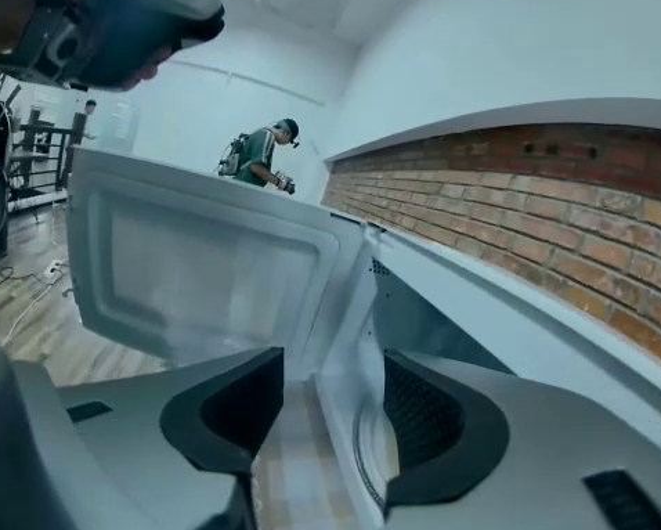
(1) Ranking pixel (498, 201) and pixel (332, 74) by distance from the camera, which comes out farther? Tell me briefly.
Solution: It's pixel (332, 74).
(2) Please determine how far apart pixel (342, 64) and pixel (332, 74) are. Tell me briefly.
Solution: It comes to 0.2 meters.
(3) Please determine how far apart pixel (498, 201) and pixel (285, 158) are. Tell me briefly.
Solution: The distance is about 2.4 meters.
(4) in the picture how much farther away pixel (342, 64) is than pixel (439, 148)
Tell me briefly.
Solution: 1.2 meters more distance.
